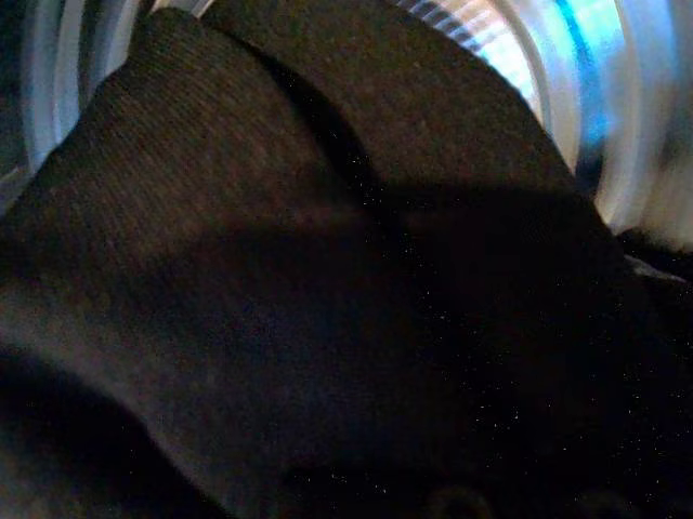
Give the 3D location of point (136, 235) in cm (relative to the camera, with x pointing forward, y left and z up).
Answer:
(6.1, 2.9, 0.3)

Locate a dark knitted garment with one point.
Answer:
(272,271)

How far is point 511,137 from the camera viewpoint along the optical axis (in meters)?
0.068

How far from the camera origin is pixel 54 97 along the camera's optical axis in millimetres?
378

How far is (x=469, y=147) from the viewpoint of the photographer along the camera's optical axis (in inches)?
2.57

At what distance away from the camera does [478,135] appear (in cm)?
6.7

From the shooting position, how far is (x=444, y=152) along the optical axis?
0.211ft

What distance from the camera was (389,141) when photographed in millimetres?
65

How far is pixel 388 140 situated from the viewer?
66mm

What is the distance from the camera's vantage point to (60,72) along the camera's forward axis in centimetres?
37.5

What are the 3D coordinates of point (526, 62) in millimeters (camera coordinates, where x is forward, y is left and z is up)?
(425, -174, 187)
